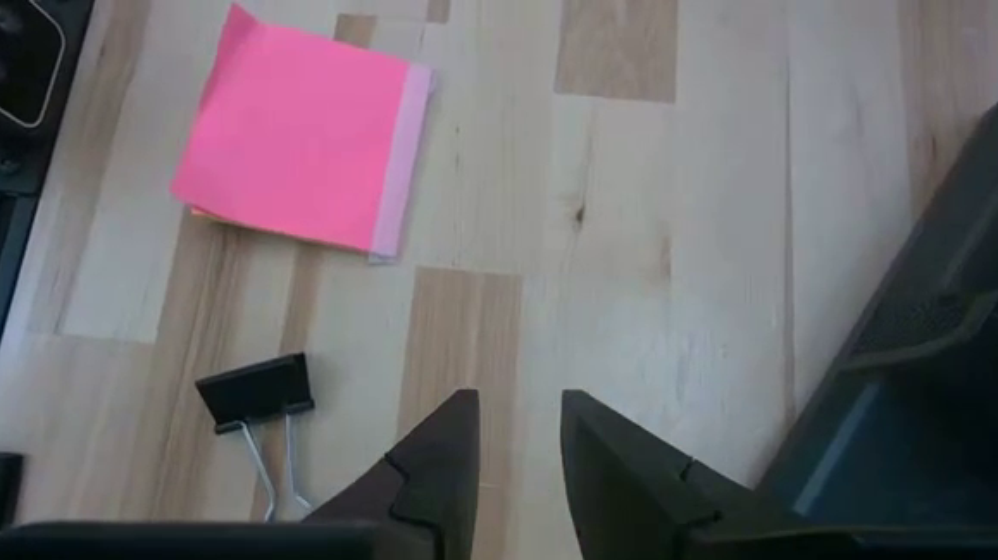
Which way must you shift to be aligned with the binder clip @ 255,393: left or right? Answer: left
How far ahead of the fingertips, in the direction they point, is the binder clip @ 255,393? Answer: 6.5cm
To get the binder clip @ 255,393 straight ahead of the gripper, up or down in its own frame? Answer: down
